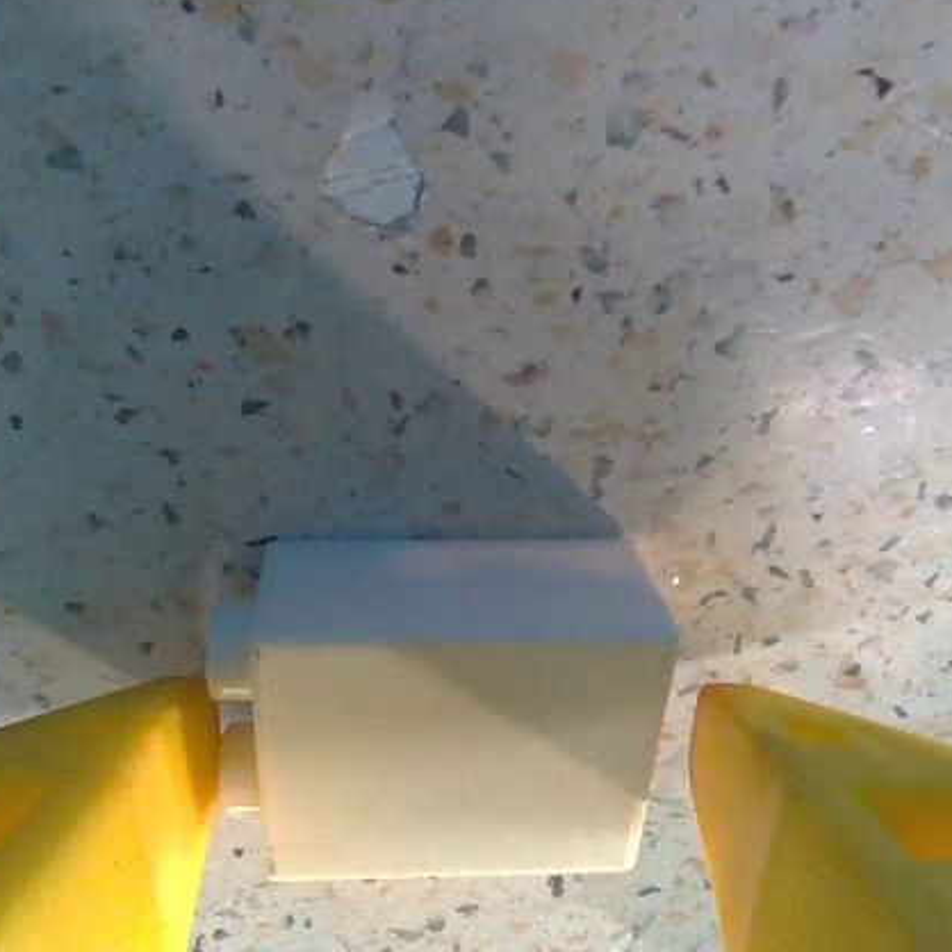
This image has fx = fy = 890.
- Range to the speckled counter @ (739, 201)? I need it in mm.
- 78 mm
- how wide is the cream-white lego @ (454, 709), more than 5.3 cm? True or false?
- false
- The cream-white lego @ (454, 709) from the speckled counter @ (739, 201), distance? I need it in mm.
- 53 mm
